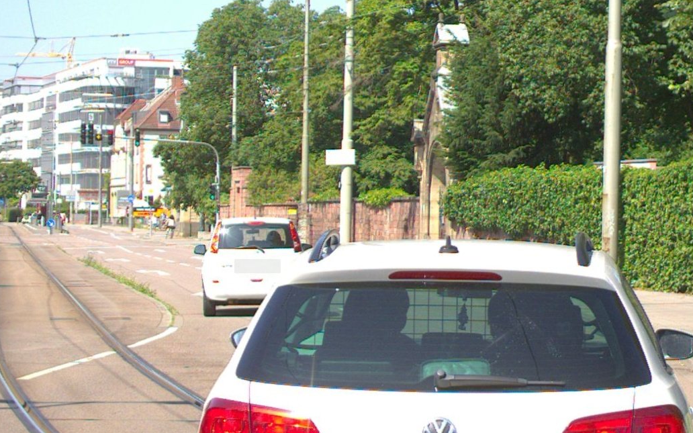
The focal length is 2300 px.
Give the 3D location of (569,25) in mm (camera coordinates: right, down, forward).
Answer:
(5437, -4628, 56105)

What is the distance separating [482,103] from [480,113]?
2760mm

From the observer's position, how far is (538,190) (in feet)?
174

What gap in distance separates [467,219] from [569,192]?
10589 millimetres

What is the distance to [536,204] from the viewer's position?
2099 inches

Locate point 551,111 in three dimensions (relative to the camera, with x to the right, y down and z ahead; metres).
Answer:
(5.16, -2.63, 57.81)

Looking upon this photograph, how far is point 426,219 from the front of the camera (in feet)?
228

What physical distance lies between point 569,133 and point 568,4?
144 inches

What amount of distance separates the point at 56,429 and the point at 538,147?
43.2 m

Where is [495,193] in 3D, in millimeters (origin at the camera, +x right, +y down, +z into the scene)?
(3902, -607, 60210)

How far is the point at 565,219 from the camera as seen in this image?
50743 millimetres

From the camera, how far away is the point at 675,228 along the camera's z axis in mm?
43557

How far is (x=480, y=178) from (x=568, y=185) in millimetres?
11815

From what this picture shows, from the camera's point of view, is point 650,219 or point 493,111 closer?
point 650,219

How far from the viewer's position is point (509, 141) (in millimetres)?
59820

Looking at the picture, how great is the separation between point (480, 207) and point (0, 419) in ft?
147

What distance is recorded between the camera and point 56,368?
2393 cm

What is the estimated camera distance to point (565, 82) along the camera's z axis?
2196 inches

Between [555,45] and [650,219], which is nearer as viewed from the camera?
[650,219]

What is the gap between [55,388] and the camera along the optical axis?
21.0 m
